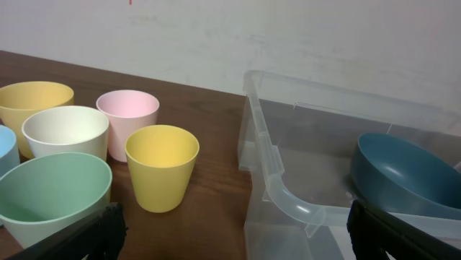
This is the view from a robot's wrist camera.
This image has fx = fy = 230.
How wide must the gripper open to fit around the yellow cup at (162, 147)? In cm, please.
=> 7.1 cm
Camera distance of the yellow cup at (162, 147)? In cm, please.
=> Its depth is about 29.3 cm.
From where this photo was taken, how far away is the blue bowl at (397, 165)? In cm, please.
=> I'd estimate 40.9 cm.
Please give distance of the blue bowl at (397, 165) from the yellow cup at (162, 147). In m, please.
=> Around 0.399 m.
